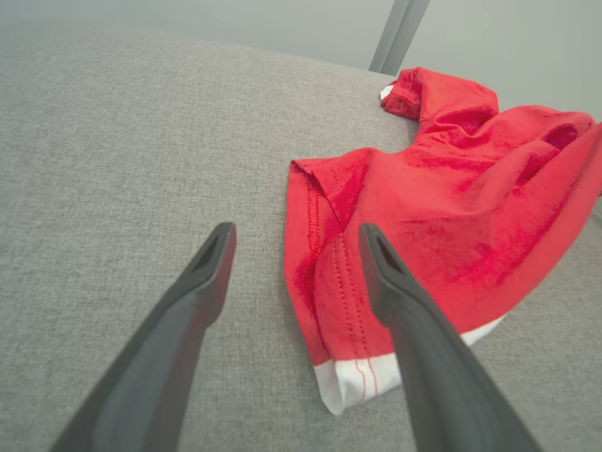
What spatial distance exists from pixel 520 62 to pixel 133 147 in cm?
90.2

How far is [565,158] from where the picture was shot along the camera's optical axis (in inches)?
8.05

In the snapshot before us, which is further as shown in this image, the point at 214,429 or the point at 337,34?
the point at 337,34

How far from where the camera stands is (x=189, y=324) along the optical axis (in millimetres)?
71

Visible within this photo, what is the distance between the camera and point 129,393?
2.18 inches

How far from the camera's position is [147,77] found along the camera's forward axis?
9.41 inches

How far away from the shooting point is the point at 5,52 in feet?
0.749

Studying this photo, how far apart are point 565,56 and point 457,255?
89.8 cm

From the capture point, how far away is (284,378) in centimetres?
12.8

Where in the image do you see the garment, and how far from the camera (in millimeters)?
[449,213], 167 millimeters

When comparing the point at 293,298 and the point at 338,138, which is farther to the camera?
the point at 338,138

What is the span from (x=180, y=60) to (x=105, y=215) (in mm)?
196

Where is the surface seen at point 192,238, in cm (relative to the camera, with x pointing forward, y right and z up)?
(15.3, -5.6, -0.6)

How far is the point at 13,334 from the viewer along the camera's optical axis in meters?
0.110

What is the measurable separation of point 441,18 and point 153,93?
0.673 meters

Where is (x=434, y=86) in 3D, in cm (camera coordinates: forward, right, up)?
(27.3, 12.0, 12.5)

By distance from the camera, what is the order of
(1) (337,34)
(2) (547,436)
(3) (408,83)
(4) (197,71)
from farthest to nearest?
(1) (337,34), (3) (408,83), (4) (197,71), (2) (547,436)

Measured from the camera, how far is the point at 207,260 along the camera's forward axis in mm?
89
